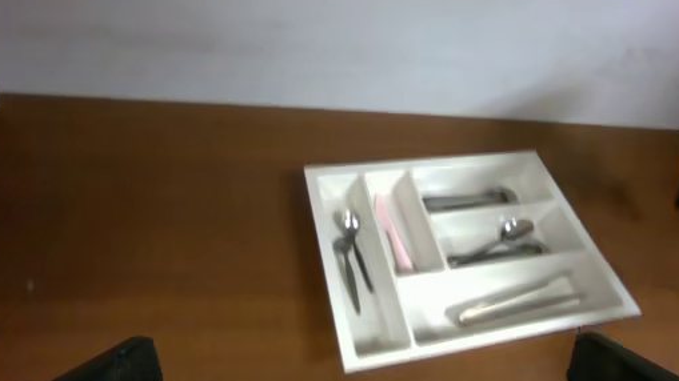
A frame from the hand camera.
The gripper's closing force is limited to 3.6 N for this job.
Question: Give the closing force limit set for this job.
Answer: 3.6 N

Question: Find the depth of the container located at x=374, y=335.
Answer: 582 millimeters

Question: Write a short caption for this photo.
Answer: A white cutlery tray with utensils sits on a brown wooden surface.

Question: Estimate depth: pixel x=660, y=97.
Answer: 901 millimeters

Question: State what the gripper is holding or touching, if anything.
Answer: The gripper does not appear to be holding or touching anything.

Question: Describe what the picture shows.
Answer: Seen from above, a white divided tray holding metal utensils and a pink-handled item rests on a brown wooden surface next to a pale wall, with dark gripper tips at the bottom edge.

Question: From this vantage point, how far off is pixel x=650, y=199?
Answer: 805 millimeters

